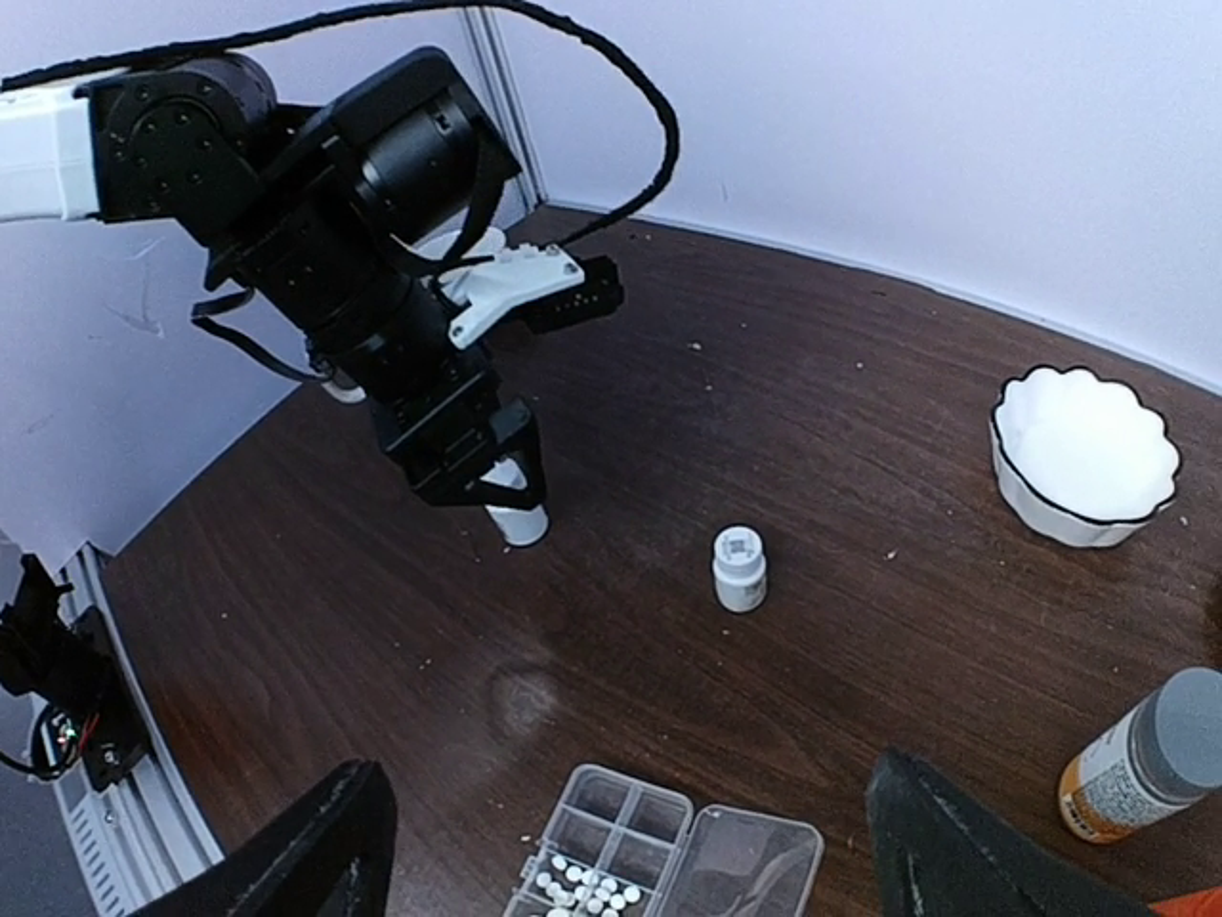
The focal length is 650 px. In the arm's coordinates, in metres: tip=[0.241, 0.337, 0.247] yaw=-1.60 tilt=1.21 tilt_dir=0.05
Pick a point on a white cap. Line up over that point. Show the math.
White cap: pixel (739, 564)
Where the gripper would land: (729, 910)
Gap right in the image ~ 0.023 m
Gap up in the image ~ 0.170 m
Image right, in the arm's axes = (cos(yaw), sin(yaw)) = (cos(-1.60), sin(-1.60)) = (-0.029, -1.000)
Image up, in the arm's axes = (-sin(yaw), cos(yaw)) = (1.000, -0.029)
Move = gap right * image right + gap up * image up = 0.023 * (-0.029, -1.000) + 0.170 * (1.000, -0.029) = (0.169, -0.028) m
Goal = tip + move = (0.241, 0.337) + (0.169, -0.028) = (0.410, 0.309) m
Distance to move = sqrt(0.169**2 + (-0.028)**2) = 0.171 m
Lined up already (within 0.02 m)? 0.171 >= 0.02, so no
